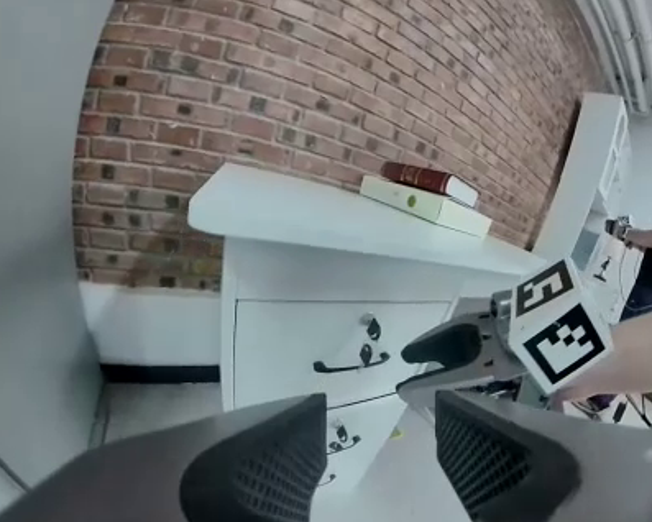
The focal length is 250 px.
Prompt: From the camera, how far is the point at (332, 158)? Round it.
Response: Relative to the camera, the point at (332, 158) sits at a depth of 0.75 meters.

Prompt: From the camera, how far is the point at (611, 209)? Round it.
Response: Relative to the camera, the point at (611, 209) sits at a depth of 1.17 meters.

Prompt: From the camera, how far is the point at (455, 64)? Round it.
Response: Relative to the camera, the point at (455, 64) sits at a depth of 0.72 meters.

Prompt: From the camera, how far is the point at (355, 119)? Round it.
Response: Relative to the camera, the point at (355, 119) sits at a depth of 0.72 meters.

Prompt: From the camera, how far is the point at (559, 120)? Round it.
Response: Relative to the camera, the point at (559, 120) sits at a depth of 1.01 meters.

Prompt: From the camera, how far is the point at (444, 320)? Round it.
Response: Relative to the camera, the point at (444, 320) sits at a depth of 0.36 meters.

